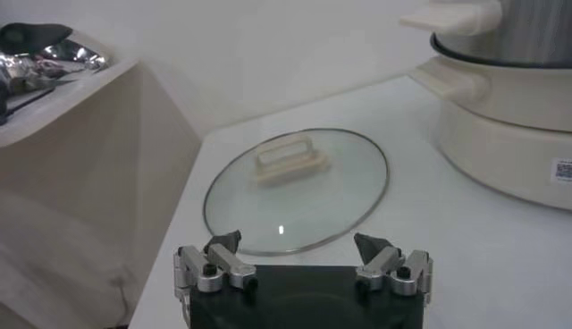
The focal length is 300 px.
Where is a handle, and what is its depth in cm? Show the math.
Location: (445, 19)
Edge pixels: (399, 21), (501, 17)
Span in pixels = √((501 − 399)² + (21 − 17)²) = 102 px
True span ≈ 8.6 cm
Depth = focal length × true span ÷ span in pixels = 300 × 8.6 ÷ 102 = 25.3 cm
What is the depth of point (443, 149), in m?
0.395
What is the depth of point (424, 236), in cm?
31.3
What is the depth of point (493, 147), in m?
0.301
